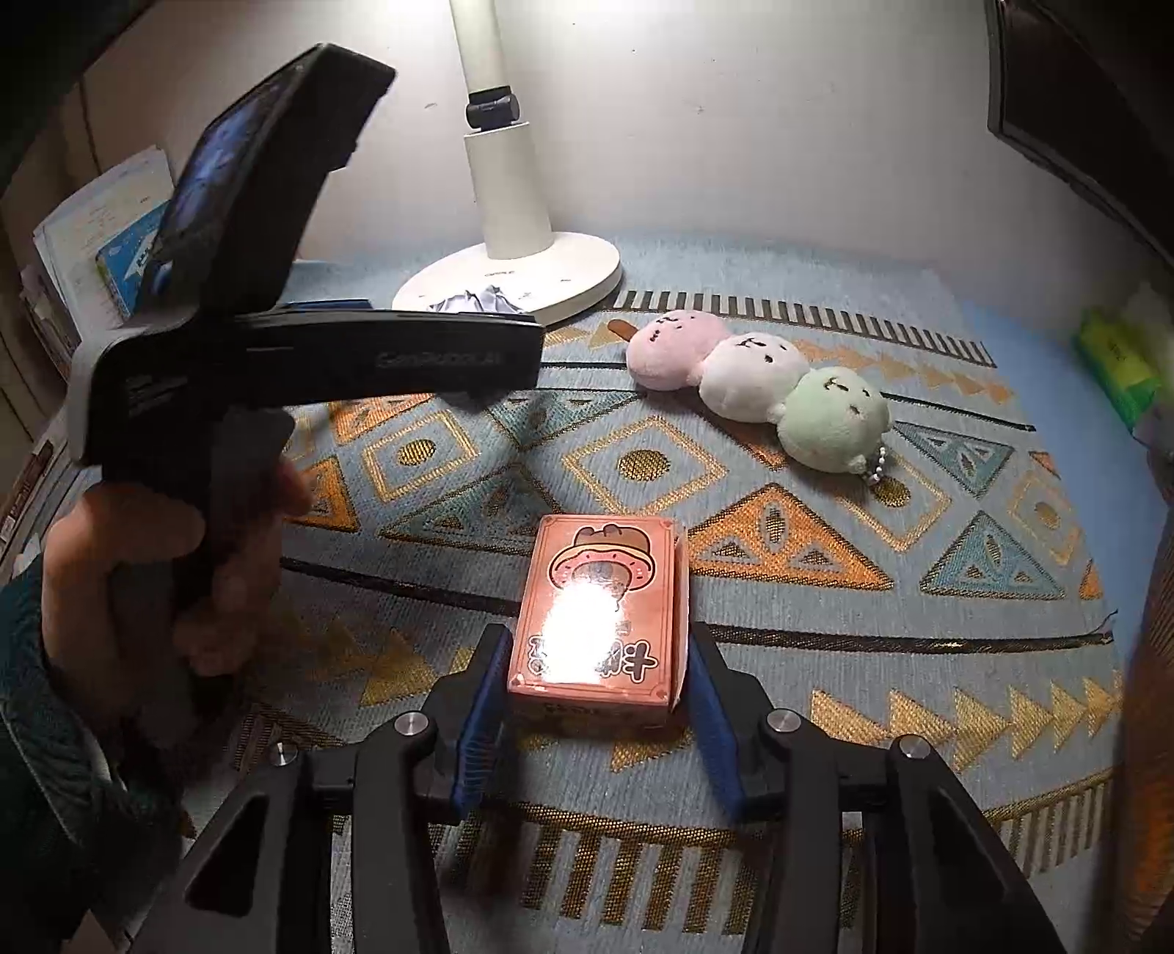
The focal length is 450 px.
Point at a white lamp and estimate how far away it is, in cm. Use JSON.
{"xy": [552, 273], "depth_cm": 25.3}
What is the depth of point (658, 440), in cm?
17.7
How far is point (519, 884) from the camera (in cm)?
8.9
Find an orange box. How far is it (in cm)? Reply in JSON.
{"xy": [601, 647], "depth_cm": 10.5}
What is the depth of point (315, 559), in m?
0.16
